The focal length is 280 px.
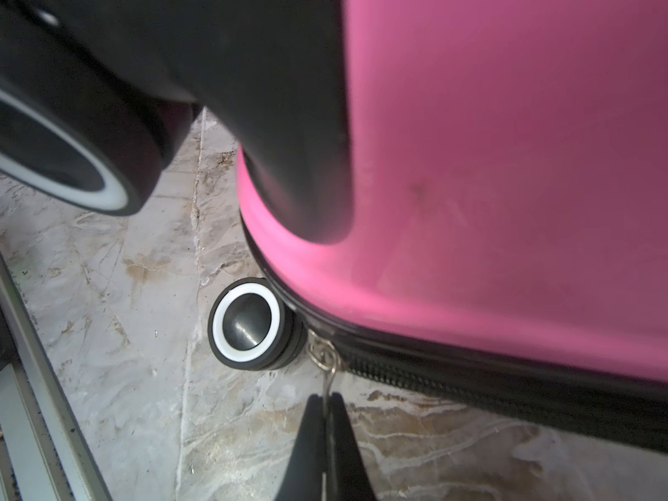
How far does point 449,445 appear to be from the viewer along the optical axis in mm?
170

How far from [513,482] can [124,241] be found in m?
0.38

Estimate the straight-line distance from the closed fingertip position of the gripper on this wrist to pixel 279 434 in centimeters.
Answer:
11.8

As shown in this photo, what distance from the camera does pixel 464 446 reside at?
0.17 m

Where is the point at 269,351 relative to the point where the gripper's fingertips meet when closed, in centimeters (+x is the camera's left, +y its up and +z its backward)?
(3.7, -0.8, -7.6)

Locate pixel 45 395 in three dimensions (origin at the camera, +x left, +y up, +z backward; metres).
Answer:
(0.246, -0.115, -0.230)

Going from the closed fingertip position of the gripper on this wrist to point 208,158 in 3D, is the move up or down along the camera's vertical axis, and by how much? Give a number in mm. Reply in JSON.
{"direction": "up", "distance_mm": 156}

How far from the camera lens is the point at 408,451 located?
0.17 metres

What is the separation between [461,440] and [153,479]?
0.667 feet

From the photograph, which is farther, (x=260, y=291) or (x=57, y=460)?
(x=57, y=460)

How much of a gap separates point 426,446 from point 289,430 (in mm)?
87

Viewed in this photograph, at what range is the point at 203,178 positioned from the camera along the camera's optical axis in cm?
32.5

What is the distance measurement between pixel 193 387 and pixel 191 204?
0.595ft

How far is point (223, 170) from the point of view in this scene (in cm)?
32.4

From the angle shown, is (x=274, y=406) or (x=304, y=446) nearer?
(x=304, y=446)

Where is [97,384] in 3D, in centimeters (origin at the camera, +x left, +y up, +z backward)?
(19.8, -10.4, -22.7)

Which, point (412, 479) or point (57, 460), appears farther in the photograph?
point (57, 460)

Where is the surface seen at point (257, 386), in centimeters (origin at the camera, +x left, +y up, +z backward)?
(5.6, -9.2, -20.4)

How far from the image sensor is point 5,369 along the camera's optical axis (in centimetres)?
24.8

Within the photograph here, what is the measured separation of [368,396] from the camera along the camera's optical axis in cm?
18.9

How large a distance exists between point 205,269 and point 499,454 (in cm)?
25.4

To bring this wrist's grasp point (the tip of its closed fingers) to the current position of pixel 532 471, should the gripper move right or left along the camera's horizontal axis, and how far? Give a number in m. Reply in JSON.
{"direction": "right", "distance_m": 0.111}

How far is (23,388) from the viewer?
0.24 meters

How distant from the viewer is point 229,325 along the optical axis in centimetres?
17.9

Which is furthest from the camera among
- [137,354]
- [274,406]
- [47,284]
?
[47,284]

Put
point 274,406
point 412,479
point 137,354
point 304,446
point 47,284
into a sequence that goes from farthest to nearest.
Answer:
point 47,284, point 137,354, point 274,406, point 412,479, point 304,446
